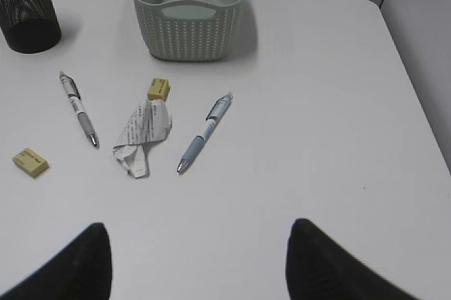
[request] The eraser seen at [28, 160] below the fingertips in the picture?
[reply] No.
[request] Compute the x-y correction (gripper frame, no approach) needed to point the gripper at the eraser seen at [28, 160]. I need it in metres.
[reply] Go 0.181 m left and 0.086 m down.
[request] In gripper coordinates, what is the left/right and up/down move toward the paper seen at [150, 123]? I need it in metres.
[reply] The gripper should go 0.053 m left and 0.055 m down.
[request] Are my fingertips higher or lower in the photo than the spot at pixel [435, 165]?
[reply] In the photo, the fingertips appear lower than the spot at pixel [435, 165].
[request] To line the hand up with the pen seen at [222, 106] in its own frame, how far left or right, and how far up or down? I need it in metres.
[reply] The alignment correction needed for the pen seen at [222, 106] in the gripper frame is 0.032 m right and 0.049 m down.
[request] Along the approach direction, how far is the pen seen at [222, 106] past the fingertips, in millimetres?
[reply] Roughly 364 mm ahead of the tips.
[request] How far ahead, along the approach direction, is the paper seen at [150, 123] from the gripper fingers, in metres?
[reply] Estimated 0.316 m.
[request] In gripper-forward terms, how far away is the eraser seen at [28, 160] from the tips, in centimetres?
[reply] It's 28.3 cm.
